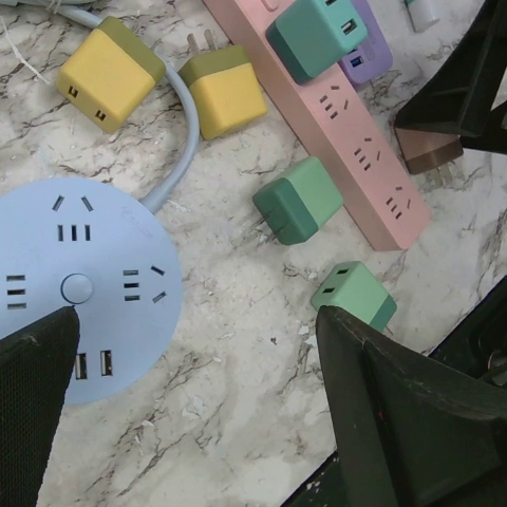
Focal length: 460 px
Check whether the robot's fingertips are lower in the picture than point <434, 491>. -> No.
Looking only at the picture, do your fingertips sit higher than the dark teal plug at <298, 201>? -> No.
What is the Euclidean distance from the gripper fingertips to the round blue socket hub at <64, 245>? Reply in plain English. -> The round blue socket hub at <64, 245> sits 0.097 m from the gripper's fingertips.
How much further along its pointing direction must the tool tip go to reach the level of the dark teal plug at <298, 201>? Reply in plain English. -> Along the gripper's pointing direction, the dark teal plug at <298, 201> lies ahead of the fingertips by 0.127 m.
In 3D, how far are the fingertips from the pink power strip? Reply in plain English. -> The straight-line distance between the gripper tips and the pink power strip is 0.202 m.
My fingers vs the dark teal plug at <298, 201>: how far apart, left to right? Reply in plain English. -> The TCP must translate sideways to align with the dark teal plug at <298, 201>, by 0.057 m to the right.
